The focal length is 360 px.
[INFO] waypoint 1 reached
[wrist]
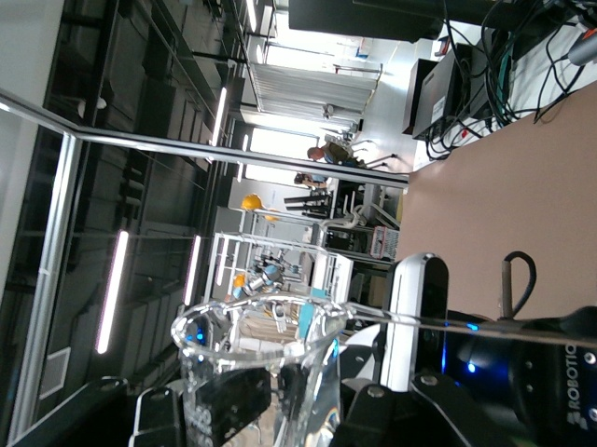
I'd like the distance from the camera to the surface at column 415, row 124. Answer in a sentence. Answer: The depth at the surface at column 415, row 124 is 43.4 inches.
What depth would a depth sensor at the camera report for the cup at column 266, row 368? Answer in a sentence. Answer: Relative to the camera, the cup at column 266, row 368 sits at a depth of 3.9 inches.
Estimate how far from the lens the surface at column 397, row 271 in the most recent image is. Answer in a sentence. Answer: The distance between the lens and the surface at column 397, row 271 in the most recent image is 7.9 inches.
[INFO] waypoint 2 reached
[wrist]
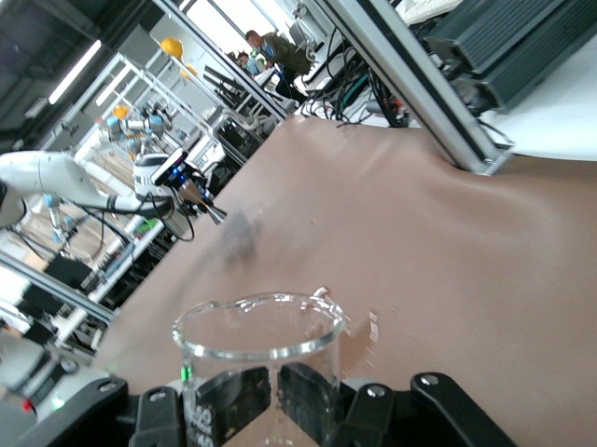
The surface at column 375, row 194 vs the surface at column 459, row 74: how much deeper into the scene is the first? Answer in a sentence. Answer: The difference in camera distance, the surface at column 375, row 194 minus the surface at column 459, row 74, is 3.9 inches.
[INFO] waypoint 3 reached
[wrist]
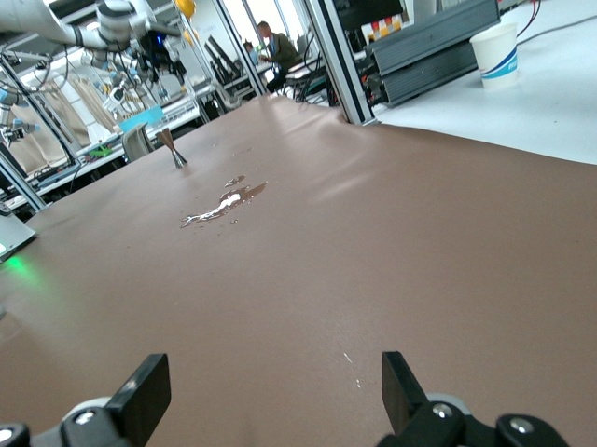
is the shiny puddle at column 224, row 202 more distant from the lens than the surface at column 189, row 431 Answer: Yes
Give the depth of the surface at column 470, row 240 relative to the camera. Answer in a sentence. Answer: The depth of the surface at column 470, row 240 is 12.1 inches.
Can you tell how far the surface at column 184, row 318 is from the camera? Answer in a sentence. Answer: The photo places the surface at column 184, row 318 at a depth of 15.4 inches.
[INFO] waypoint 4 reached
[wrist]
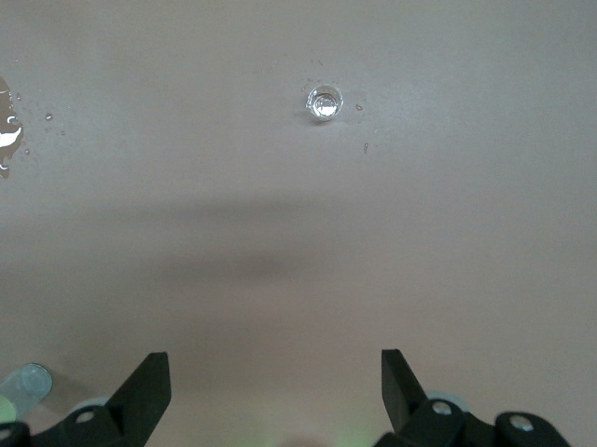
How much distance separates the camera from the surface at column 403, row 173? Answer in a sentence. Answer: The camera sees the surface at column 403, row 173 at a depth of 22.5 inches.
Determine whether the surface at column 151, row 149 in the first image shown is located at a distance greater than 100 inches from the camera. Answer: No
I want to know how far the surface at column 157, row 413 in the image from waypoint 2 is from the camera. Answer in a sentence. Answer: The z-distance from the camera to the surface at column 157, row 413 in the image from waypoint 2 is 3.9 inches.
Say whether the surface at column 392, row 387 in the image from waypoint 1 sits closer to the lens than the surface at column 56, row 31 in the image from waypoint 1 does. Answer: Yes
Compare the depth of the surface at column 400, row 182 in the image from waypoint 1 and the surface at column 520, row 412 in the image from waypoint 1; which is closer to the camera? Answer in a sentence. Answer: The nearer to the camera, of the surface at column 400, row 182 in the image from waypoint 1 and the surface at column 520, row 412 in the image from waypoint 1, is the surface at column 520, row 412 in the image from waypoint 1.
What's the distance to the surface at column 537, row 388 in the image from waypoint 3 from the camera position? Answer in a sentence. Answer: The estimated depth of the surface at column 537, row 388 in the image from waypoint 3 from the camera is 7.5 inches.
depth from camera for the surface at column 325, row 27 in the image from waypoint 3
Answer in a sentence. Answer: The camera's distance to the surface at column 325, row 27 in the image from waypoint 3 comes out to 23.9 inches.
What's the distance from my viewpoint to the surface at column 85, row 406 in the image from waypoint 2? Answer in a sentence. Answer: Looking through the camera, the surface at column 85, row 406 in the image from waypoint 2 is about 3.7 inches away.
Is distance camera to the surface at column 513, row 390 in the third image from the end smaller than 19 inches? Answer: Yes
